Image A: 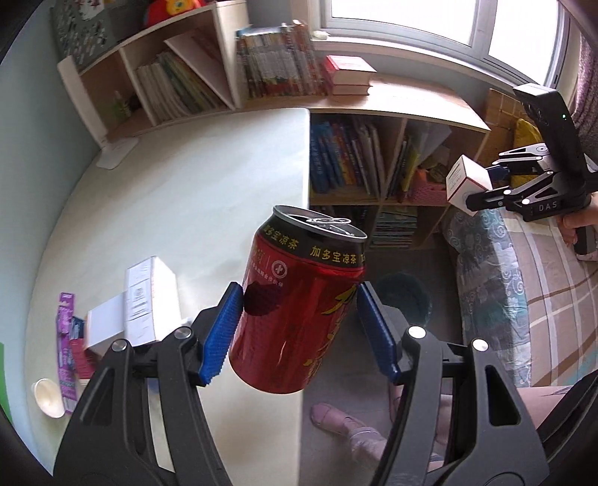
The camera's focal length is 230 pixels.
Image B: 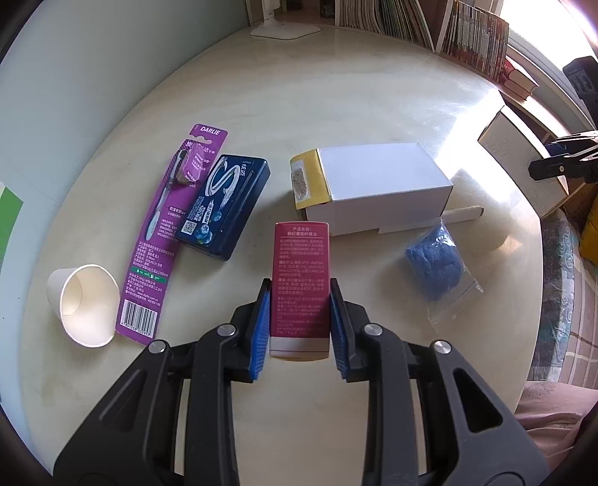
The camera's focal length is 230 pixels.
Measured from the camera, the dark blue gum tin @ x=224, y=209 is 17.3 centimeters away.
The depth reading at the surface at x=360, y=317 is 8.8 centimeters.
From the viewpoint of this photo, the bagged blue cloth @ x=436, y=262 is 14.5 centimeters away.
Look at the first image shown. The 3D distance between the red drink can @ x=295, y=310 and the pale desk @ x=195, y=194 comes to 31.2 centimeters.
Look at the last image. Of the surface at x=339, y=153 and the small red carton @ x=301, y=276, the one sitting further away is the surface at x=339, y=153.
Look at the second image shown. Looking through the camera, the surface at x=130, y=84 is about 27.8 centimeters away.
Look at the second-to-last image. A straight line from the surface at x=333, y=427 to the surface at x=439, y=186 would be 97.7 centimeters long.
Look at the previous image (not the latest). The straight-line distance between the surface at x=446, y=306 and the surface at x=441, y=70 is 104.5 centimeters.
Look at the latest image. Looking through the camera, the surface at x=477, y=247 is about 17.0 centimeters away.
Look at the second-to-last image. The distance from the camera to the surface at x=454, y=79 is 58.7 centimeters.
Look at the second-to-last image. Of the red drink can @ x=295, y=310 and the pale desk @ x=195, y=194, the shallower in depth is the red drink can.
